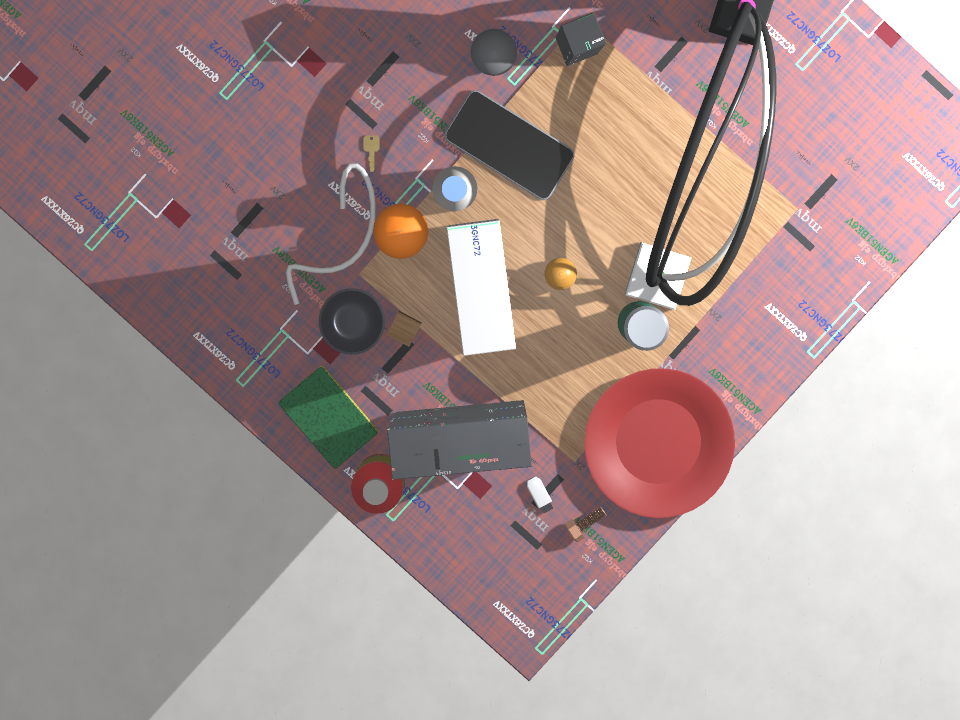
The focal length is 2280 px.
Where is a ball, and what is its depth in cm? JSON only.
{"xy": [493, 52], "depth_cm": 273.6}
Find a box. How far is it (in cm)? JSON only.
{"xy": [481, 287], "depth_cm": 259.7}
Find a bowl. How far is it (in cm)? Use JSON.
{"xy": [351, 321], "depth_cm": 281.2}
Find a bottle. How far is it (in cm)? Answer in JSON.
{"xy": [376, 485], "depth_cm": 269.6}
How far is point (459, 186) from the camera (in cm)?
267.2
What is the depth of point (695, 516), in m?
3.73
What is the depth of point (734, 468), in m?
3.73
